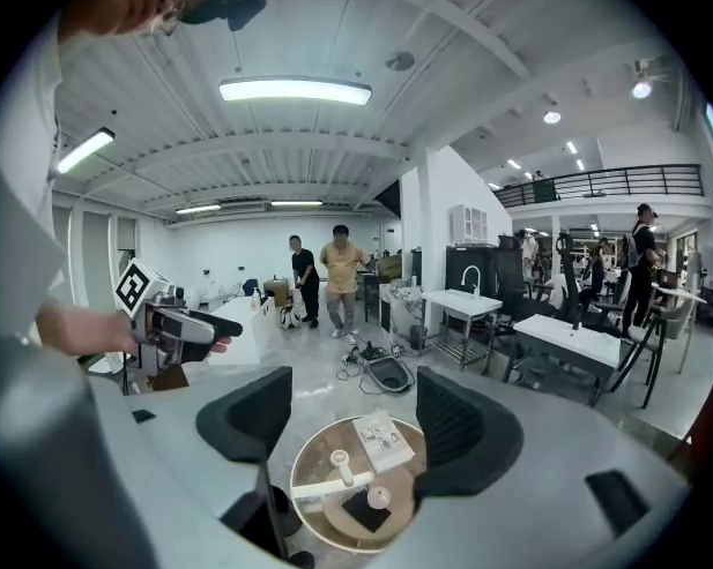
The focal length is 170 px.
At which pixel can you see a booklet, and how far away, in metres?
[385,440], 0.595 metres

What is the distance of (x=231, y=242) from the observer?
4369mm

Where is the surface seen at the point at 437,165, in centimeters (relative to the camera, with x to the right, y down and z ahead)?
(111.2, -162.3, 198.1)

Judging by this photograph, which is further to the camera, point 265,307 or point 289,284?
point 289,284

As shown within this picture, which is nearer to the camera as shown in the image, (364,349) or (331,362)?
(331,362)

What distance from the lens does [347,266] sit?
2.311 metres

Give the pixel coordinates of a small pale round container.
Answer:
(377, 496)

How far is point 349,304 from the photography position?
2606 millimetres

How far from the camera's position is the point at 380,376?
5.455 feet

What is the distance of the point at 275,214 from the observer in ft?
14.413

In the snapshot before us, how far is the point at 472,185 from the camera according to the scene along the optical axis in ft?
10.631

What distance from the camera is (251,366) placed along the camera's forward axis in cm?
184.9

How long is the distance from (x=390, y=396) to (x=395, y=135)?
321.2 cm

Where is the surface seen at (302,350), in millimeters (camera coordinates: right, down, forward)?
(-762, 930, 2305)

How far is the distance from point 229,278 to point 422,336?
526.6cm

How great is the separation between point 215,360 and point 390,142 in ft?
12.907

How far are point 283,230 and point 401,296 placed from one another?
4.102m

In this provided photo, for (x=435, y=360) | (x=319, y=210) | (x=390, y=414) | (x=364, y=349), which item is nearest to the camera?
(x=390, y=414)

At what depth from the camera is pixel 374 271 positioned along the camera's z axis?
12.456 ft
